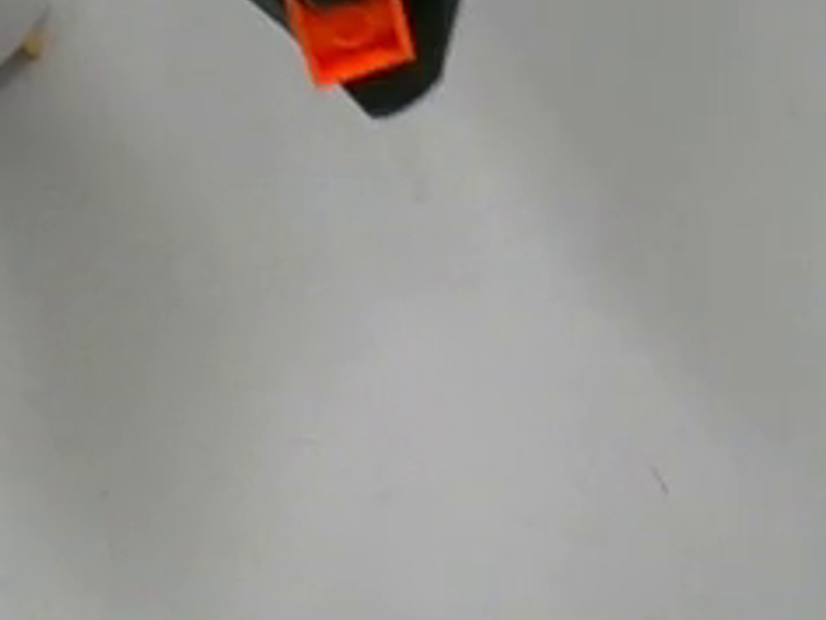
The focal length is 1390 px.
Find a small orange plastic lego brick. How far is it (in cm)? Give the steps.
Location: (355, 40)
Edges: (295, 37), (404, 9)
Size in pixels = √((404 - 295)² + (37 - 9)²) = 113 px
Actual size ≈ 1.6 cm
Depth = focal length · actual size / size in pixels = 1390 · 1.6 / 113 = 19.7 cm
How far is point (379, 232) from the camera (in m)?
0.503
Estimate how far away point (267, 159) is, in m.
0.526
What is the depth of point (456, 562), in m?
0.427
